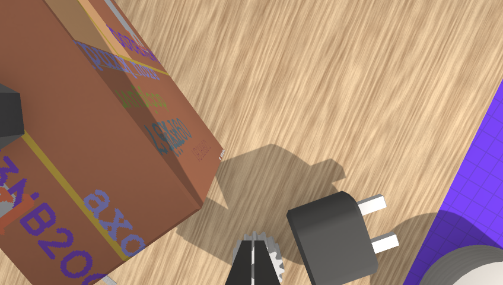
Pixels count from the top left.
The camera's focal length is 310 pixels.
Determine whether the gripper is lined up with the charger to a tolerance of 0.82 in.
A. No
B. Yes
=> A
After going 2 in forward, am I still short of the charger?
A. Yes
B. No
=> B
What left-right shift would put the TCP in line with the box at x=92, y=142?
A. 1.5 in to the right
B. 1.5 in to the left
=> B
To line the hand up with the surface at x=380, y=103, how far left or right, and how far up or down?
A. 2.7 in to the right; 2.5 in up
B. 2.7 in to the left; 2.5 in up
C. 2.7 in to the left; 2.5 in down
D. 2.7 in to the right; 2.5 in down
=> A
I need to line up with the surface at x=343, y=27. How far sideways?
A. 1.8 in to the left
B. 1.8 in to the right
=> B
